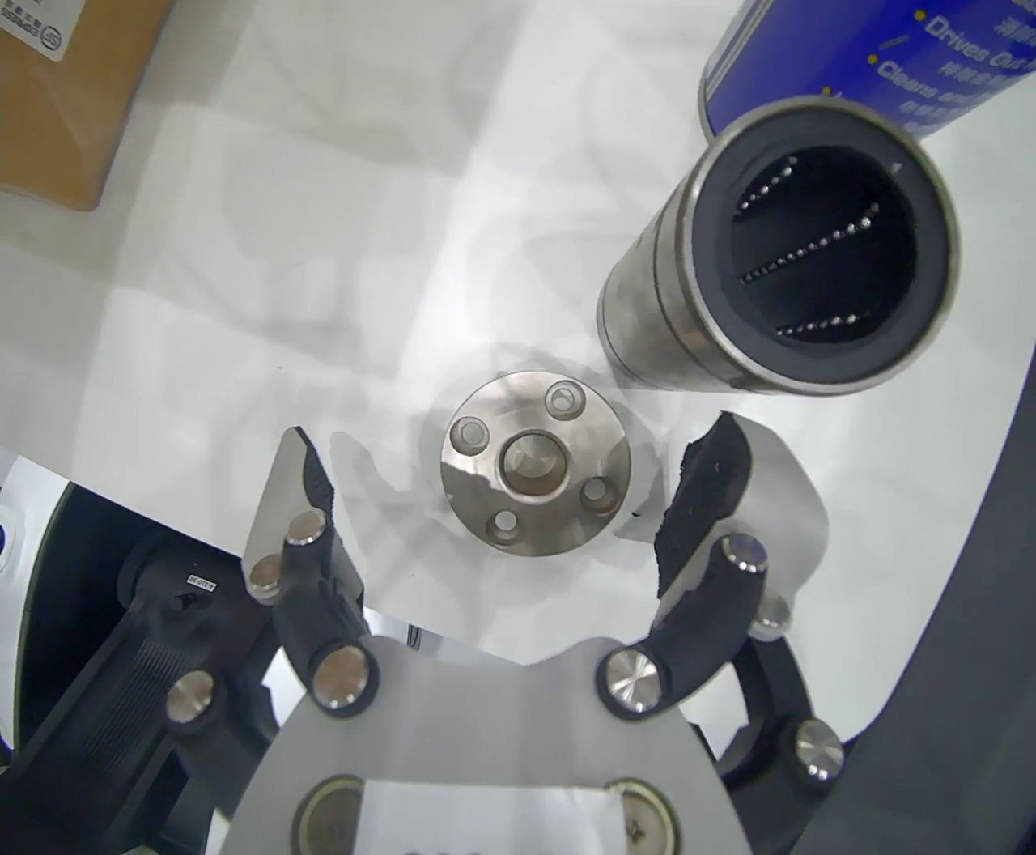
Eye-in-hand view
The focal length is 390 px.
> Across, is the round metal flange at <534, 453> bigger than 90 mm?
No
